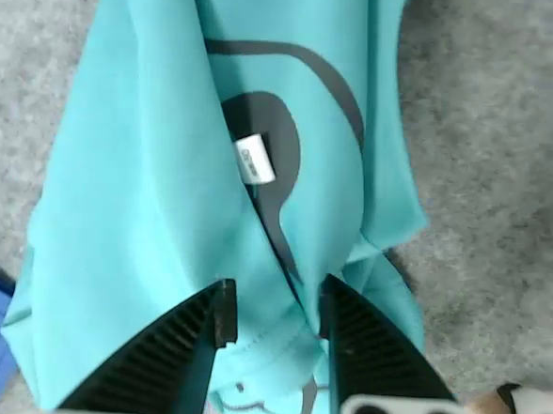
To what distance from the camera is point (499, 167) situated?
168mm

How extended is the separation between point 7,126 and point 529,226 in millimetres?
216

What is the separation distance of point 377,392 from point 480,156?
0.385ft

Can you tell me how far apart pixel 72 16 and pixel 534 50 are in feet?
0.549

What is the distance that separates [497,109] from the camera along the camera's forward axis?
6.35 inches

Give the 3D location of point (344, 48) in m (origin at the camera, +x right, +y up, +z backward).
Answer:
(0.020, 0.046, -0.125)

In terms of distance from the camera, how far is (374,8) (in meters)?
0.132

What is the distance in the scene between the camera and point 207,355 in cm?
10.5

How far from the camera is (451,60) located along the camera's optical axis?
157 mm

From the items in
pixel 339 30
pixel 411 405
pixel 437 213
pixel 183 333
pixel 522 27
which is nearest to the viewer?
pixel 411 405

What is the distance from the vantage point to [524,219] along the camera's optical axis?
0.570ft

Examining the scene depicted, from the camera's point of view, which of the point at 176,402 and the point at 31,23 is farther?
the point at 31,23

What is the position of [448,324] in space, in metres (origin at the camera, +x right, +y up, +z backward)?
(0.075, -0.051, -0.191)

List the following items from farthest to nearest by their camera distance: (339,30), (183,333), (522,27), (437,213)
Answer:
(437,213), (522,27), (339,30), (183,333)

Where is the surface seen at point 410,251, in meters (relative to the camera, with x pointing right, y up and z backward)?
(0.056, -0.018, -0.181)

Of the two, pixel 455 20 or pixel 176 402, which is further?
pixel 455 20

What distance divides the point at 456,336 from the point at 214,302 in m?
0.127

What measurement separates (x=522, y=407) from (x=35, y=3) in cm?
26.5

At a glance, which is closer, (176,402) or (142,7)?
(176,402)

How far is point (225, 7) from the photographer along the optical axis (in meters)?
0.134

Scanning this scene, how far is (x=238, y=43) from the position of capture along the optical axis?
13.6 cm

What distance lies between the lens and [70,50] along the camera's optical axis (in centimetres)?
16.4

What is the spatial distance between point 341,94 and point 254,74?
0.030 metres
